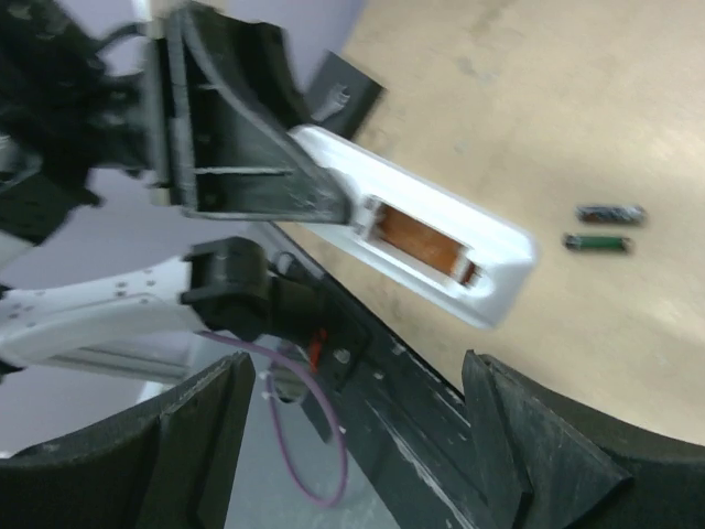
What's the distance from my viewpoint to the point at (x=488, y=92)?
Approx. 440 millimetres.
How much more remote from the camera is the point at (x=362, y=161) than the point at (x=196, y=501)?
Approx. 124 millimetres.
In terms of depth, which comes first from the camera: the point at (x=608, y=177) or the remote located at (x=503, y=249)?
The remote located at (x=503, y=249).
